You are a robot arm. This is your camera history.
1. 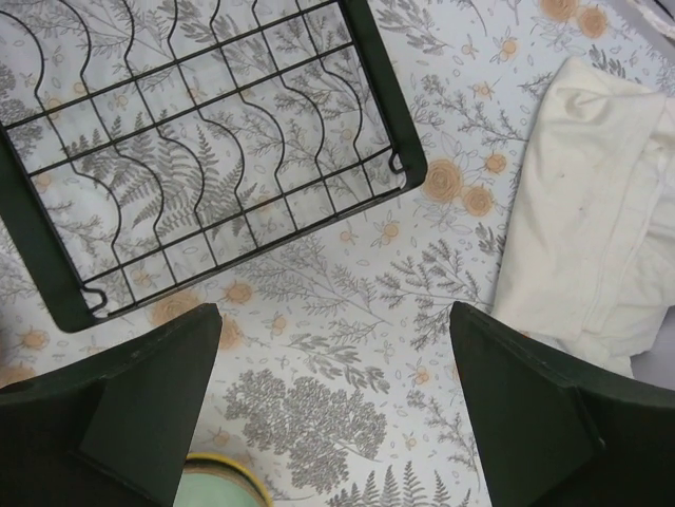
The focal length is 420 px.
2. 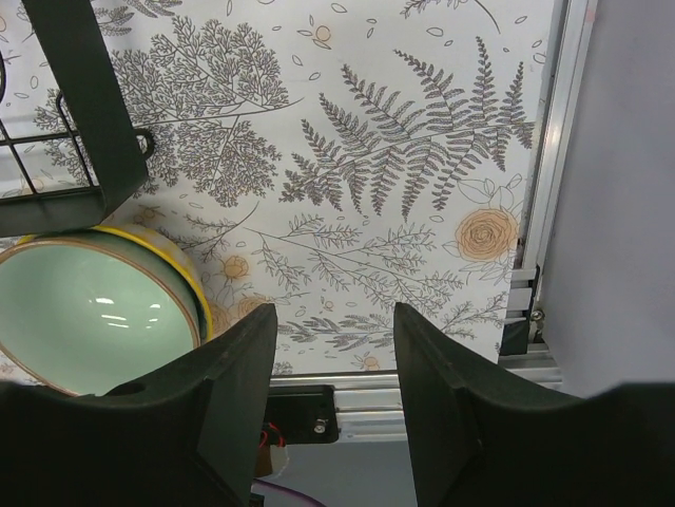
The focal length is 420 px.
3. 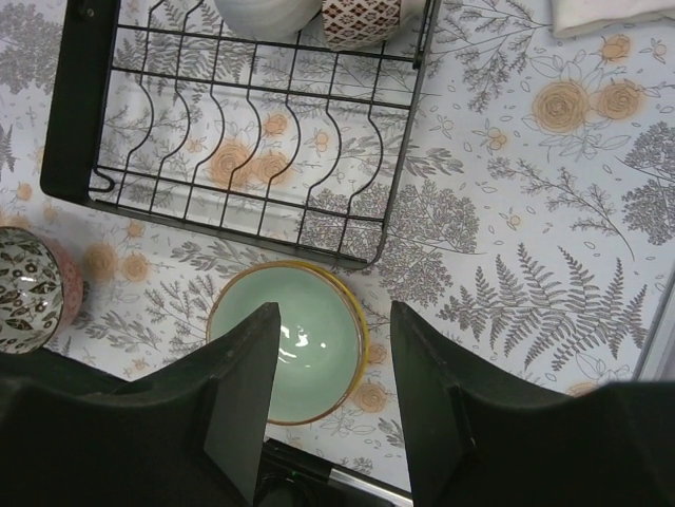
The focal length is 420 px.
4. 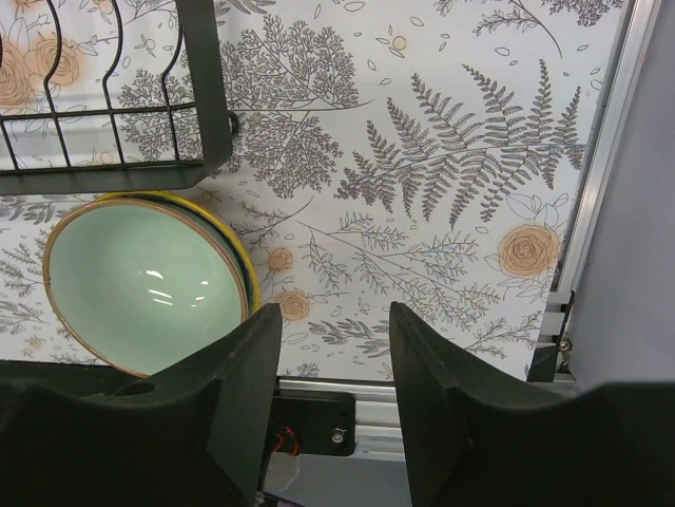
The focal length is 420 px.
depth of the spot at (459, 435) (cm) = 6.3
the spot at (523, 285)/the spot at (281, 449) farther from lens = spot at (281, 449)
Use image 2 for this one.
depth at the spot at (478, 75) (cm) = 22.5
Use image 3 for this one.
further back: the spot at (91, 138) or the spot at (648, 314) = spot at (91, 138)
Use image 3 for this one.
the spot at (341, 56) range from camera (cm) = 35.2
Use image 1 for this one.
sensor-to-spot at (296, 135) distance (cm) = 36.0
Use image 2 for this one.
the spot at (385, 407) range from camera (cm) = 37.1
